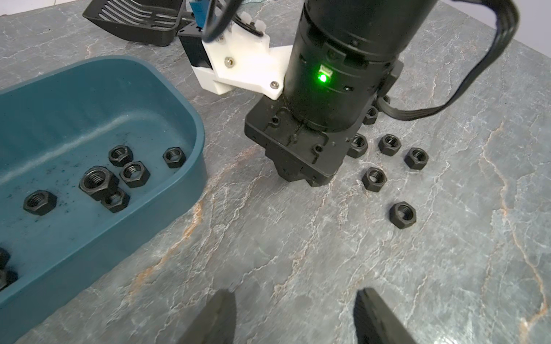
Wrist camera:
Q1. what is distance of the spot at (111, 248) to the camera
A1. 17.7 centimeters.

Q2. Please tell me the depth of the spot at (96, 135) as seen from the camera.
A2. 26.9 centimeters.

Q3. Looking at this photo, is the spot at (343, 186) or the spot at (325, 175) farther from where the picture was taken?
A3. The spot at (343, 186).

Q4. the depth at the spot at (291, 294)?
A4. 20.0 centimeters.

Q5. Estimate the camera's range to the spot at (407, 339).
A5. 6.4 centimeters.

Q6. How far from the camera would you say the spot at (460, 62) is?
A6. 37.0 centimeters.

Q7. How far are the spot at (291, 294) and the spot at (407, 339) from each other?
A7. 14.6 centimeters.

